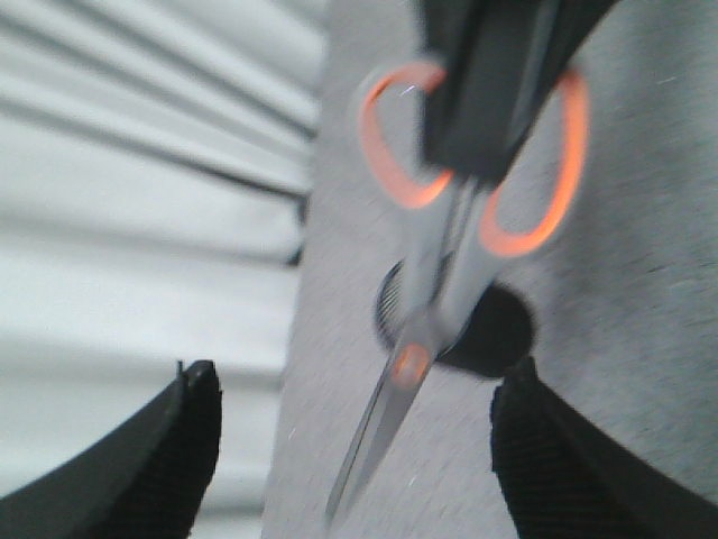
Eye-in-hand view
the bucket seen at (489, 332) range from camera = 421 millimeters
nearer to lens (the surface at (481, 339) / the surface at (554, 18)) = the surface at (554, 18)
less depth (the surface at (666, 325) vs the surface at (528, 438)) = the surface at (528, 438)
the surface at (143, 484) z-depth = 75 millimeters
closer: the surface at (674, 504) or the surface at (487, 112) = the surface at (674, 504)
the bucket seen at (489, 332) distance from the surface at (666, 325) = 118 millimeters
